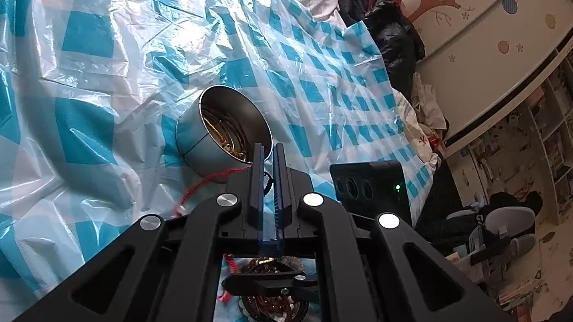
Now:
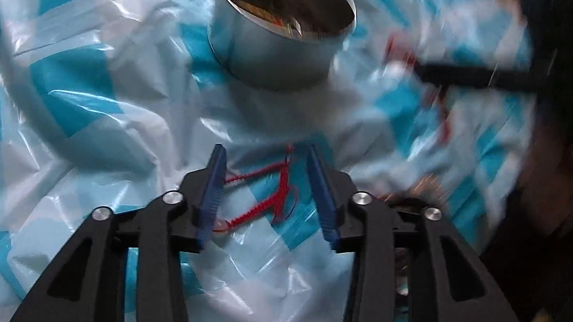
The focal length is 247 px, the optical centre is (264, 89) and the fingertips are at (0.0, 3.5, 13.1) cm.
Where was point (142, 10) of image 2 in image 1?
[141, 94]
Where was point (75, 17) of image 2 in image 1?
[93, 73]
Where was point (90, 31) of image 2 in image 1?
[104, 94]
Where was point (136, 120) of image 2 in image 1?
[126, 173]
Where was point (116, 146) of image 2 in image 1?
[109, 185]
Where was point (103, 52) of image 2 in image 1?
[112, 117]
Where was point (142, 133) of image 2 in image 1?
[128, 182]
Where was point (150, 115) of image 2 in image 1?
[132, 171]
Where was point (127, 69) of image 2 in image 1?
[124, 135]
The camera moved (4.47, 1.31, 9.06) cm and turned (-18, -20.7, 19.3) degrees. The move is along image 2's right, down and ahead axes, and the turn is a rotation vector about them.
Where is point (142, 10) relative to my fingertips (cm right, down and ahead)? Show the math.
In image 1: (141, 94)
Lens distortion: large, but it mostly cancels out here
Corrected for the turn = (141, 94) rotated by (18, 20.7, -19.3) degrees = (232, 42)
Shift in x = 232 − 142 = 90 px
Pixels from centre = 232 − 264 = -32 px
Depth = (focal length × move right − pixels from centre × move ahead) / shift = (247 × 4.47 − (-32) × 9.06) / 90 = (1104.09 − (-289.92)) / 90 = 1394.01 / 90 = 15.5 cm
Right of the camera ≈ -8.7 cm
Down from the camera ≈ -5.6 cm
From the fingertips = (right, down, depth) − fingertips = (-8.7, -5.6, 15.5) − (0.0, 3.5, 13.1) = (-8.7, -9.1, 2.4) cm
Between the fingers? no
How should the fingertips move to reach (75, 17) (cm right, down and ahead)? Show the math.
In image 1: (93, 73)
Lens distortion: too large to triangulate
Depth ≈ 13.1 cm
Right of the camera ≈ -13.3 cm
Down from the camera ≈ -5.1 cm
From the fingertips = (right, down, depth) − fingertips = (-13.3, -5.1, 13.1) − (0.0, 3.5, 13.1) = (-13.3, -8.6, 0.0) cm
Between the fingers? no
